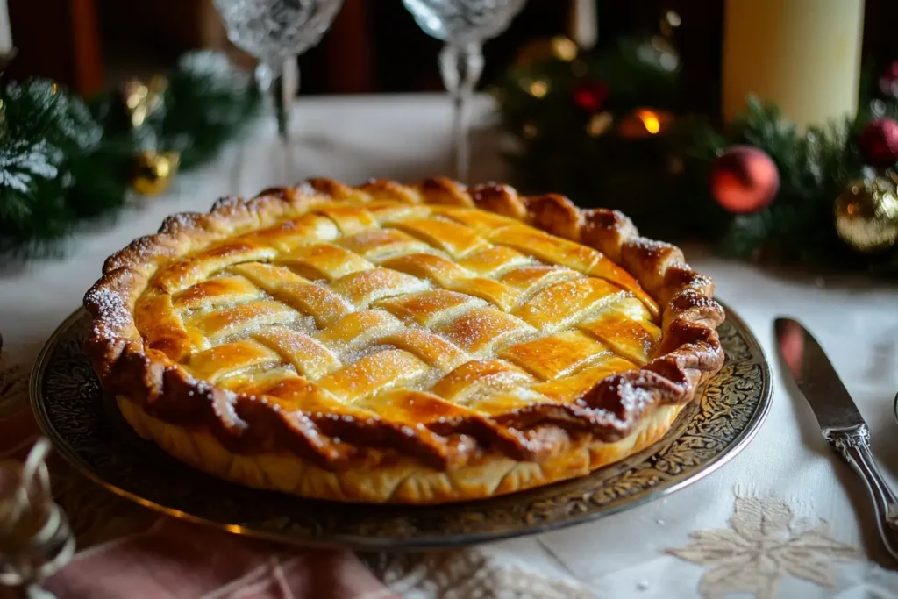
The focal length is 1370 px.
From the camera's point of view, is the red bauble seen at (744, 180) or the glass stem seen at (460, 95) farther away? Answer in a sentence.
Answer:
That's the glass stem.
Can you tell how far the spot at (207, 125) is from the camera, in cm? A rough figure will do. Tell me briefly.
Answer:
103cm or so.
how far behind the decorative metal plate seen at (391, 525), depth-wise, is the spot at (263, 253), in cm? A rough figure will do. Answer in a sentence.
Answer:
The gap is 18cm.
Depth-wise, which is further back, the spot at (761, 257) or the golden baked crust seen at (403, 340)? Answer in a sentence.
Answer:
The spot at (761, 257) is the more distant one.
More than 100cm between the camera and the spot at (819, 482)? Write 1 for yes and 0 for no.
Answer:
0
